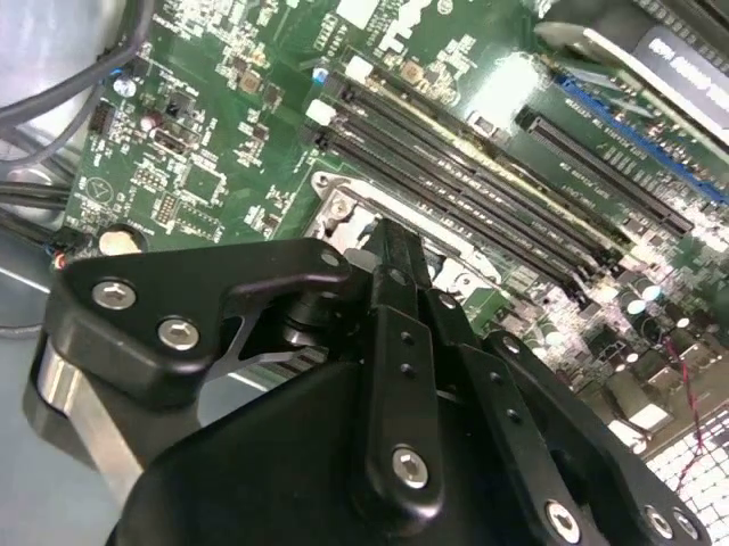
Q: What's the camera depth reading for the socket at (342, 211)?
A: 203 millimeters
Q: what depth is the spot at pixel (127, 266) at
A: 77 millimeters
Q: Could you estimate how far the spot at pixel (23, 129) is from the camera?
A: 209 millimeters
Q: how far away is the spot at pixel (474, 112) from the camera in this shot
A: 185 millimeters
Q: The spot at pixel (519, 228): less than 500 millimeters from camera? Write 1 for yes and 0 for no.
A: 1
